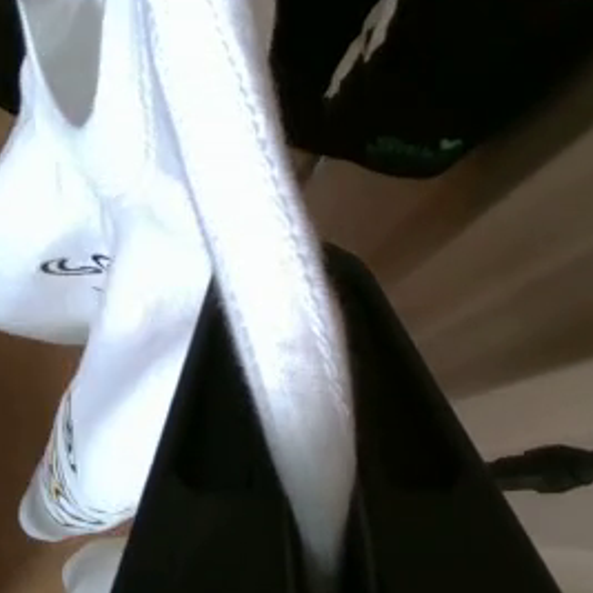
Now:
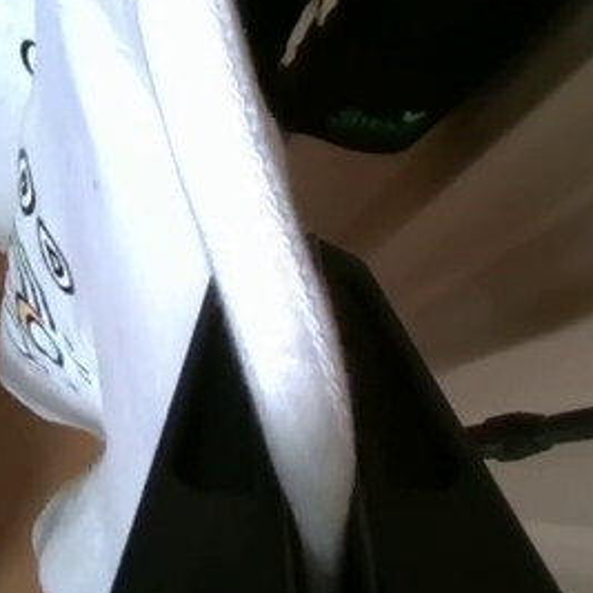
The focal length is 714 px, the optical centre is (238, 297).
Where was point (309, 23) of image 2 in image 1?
[355, 58]
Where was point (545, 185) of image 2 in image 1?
[581, 216]
